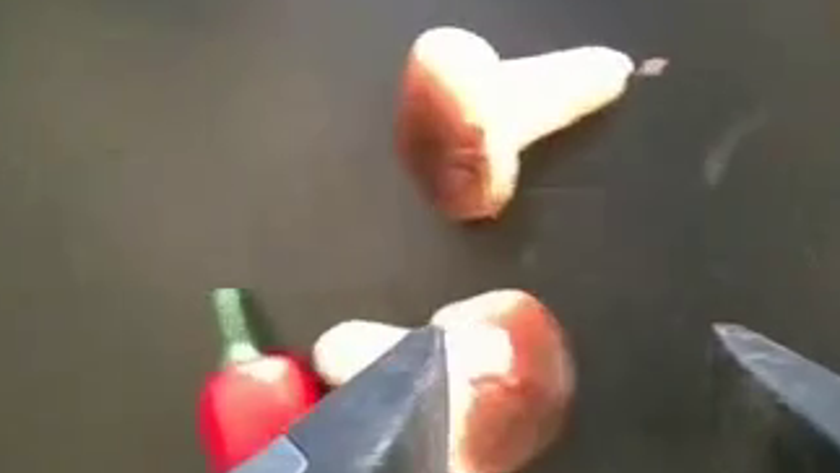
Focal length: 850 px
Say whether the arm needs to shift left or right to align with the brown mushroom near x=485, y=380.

left

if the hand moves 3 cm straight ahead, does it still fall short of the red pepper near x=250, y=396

no

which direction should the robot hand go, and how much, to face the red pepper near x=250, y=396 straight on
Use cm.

5.2 cm to the left; 1.6 cm down

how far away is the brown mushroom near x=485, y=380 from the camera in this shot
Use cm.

13.3 cm

